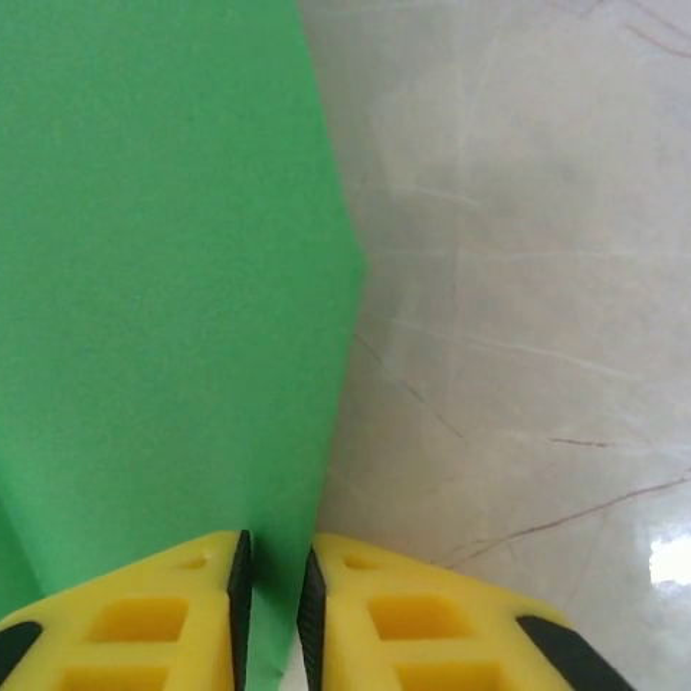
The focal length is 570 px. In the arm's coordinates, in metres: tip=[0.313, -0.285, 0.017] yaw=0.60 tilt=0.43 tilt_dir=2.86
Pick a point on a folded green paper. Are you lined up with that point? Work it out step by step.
Folded green paper: pixel (108, 288)
Spot straight below the gripper: (277, 561)
Offset right in the image ≈ -0.028 m
Offset up in the image ≈ 0.044 m
Image right, in the arm's axes = (cos(yaw), sin(yaw)) = (cos(0.60), sin(0.60)) = (0.825, 0.565)
Image up, in the arm's axes = (-sin(yaw), cos(yaw)) = (-0.565, 0.825)
Move = offset right × image right + offset up × image up = -0.028 × (0.825, 0.565) + 0.044 × (-0.565, 0.825) = (-0.048, 0.020) m
New position = tip + move = (0.313, -0.285) + (-0.048, 0.020) = (0.265, -0.265) m
Length of the move = √((-0.048)² + 0.020²) = 0.052 m
Lined up (within 0.02 m)? 0.052 ≥ 0.02, so no
